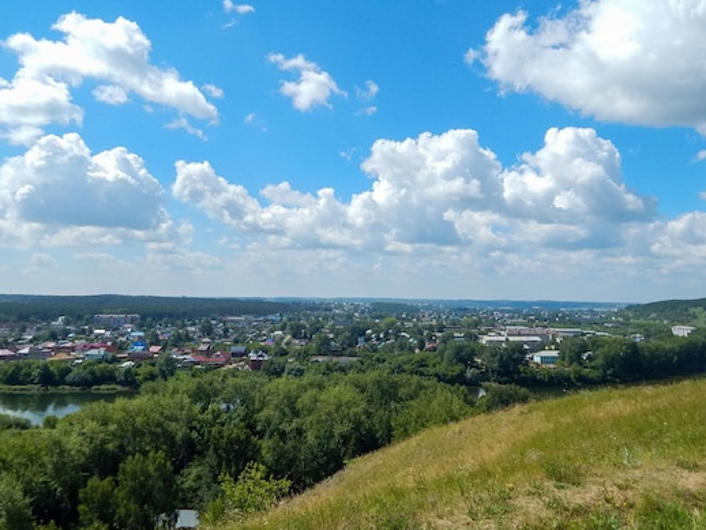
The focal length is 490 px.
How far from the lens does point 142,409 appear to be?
42.3 meters

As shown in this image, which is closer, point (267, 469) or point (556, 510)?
point (556, 510)

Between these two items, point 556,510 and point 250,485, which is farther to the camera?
point 250,485

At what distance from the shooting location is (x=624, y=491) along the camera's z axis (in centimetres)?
674

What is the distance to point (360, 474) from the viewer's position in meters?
16.0

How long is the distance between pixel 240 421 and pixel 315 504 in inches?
1663

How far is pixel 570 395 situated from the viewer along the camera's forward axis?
17460 millimetres

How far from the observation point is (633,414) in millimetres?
11647

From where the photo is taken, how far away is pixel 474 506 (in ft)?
22.8

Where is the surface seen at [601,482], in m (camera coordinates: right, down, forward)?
(3.73, 3.28, 7.14)

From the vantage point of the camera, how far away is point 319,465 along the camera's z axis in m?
39.7

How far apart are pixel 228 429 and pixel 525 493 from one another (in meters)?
35.0

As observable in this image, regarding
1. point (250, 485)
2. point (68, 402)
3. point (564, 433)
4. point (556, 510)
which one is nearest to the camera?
point (556, 510)

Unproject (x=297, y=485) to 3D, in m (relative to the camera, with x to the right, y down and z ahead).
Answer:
(-4.28, 17.44, 38.66)

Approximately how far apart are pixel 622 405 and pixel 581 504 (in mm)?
8014

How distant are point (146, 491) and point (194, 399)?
2809cm

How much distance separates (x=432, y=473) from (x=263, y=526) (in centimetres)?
390

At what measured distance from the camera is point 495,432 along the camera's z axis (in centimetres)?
1446

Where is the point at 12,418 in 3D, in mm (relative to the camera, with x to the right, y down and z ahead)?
(-36165, 16561, 54099)

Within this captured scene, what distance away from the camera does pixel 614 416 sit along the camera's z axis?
39.7 feet

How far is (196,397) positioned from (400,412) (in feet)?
77.4

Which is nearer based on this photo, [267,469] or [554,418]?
[554,418]

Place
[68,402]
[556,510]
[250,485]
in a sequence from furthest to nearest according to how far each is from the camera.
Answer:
[68,402], [250,485], [556,510]
